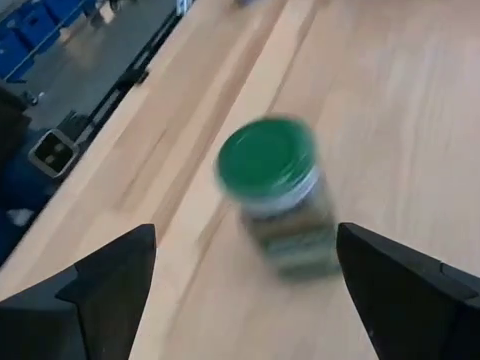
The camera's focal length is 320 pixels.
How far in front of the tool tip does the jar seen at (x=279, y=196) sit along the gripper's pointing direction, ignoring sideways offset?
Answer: 2.3 cm
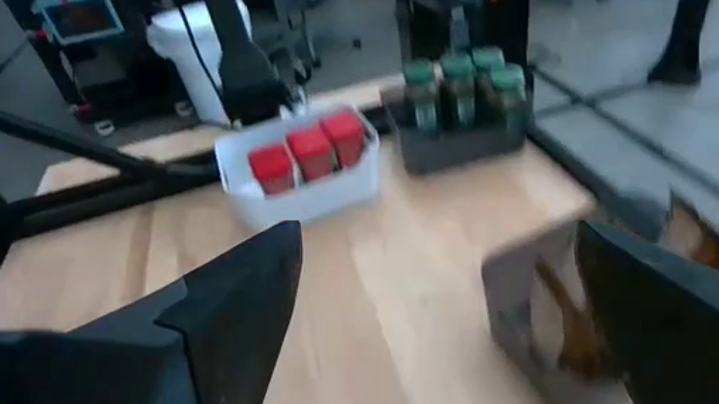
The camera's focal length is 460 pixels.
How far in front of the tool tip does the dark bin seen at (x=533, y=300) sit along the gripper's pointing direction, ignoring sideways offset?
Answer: 20.0 cm
